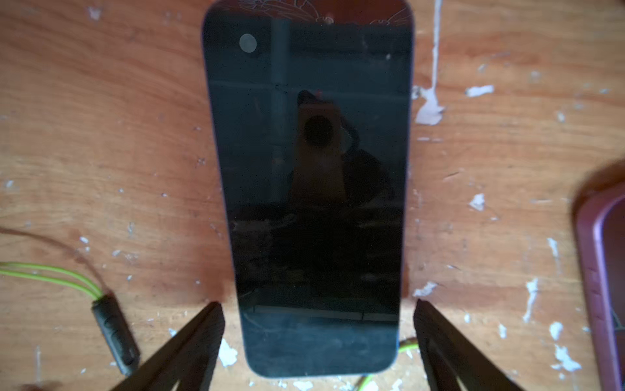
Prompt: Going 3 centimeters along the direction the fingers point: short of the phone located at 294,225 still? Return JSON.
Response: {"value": false}

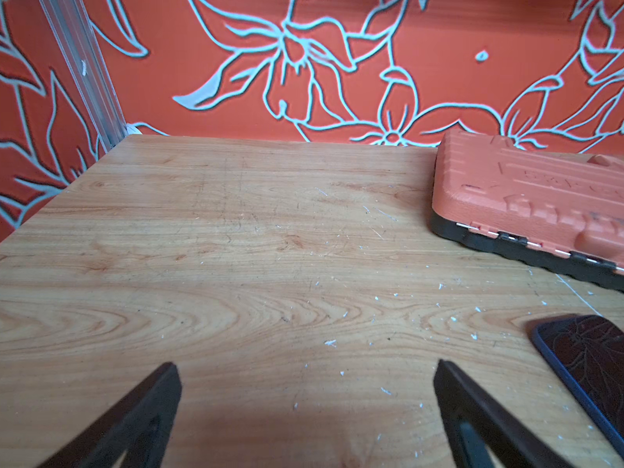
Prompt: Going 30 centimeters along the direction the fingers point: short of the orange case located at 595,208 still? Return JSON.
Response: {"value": false}

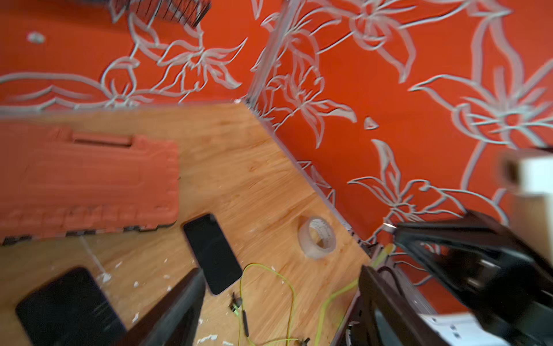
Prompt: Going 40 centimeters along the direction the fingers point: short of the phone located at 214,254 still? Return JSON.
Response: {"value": false}

